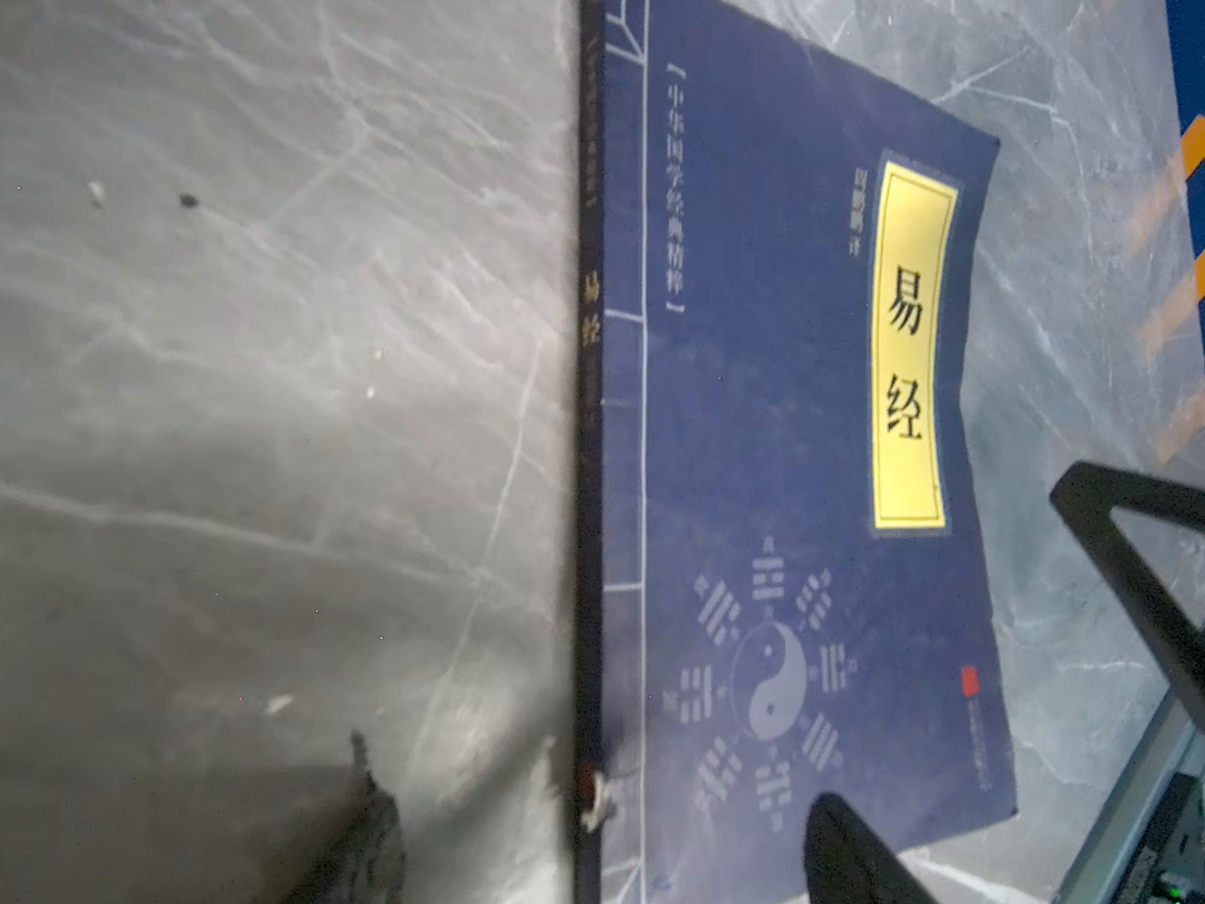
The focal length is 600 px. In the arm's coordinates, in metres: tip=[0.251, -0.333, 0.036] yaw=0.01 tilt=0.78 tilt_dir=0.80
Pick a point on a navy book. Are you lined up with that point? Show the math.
Navy book: at (785, 639)
Going straight down, the gripper lands at: (531, 785)
Gap right in the picture ≈ 0.059 m
Gap up in the picture ≈ 0.021 m
Picture right, in the arm's axes = (cos(yaw), sin(yaw)) = (cos(0.01), sin(0.01)) = (1.000, 0.010)
Picture up, in the arm's axes = (-sin(yaw), cos(yaw)) = (-0.010, 1.000)
Move = gap right × picture right + gap up × picture up = 0.059 × (1.000, 0.010) + 0.021 × (-0.010, 1.000) = (0.059, 0.022) m
New position = tip + move = (0.251, -0.333) + (0.059, 0.022) = (0.310, -0.311) m
Distance to move = √(0.059² + 0.022²) = 0.063 m
Lined up (within 0.02 m)? 0.063 ≥ 0.02, so no
